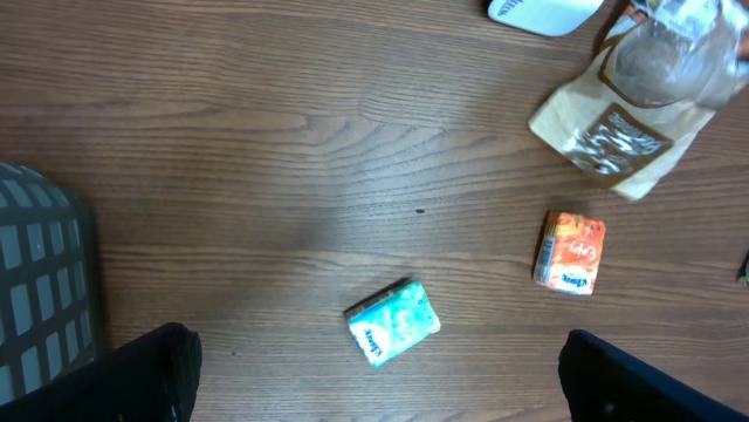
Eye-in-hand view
Measured at the fingertips, my distance to the grey gridded bin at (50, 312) is 24.4 cm.
To bring the tool in line with the teal packet at (393, 320), nudge it right.
Measured along the approach axis, the fingertips are short of the teal packet at (393, 320) by 19.3 cm.
From the viewpoint of this photo, the orange packet at (565, 271) is 36.8 cm away.
From the hand's current position, the orange packet at (565, 271) is to the right.
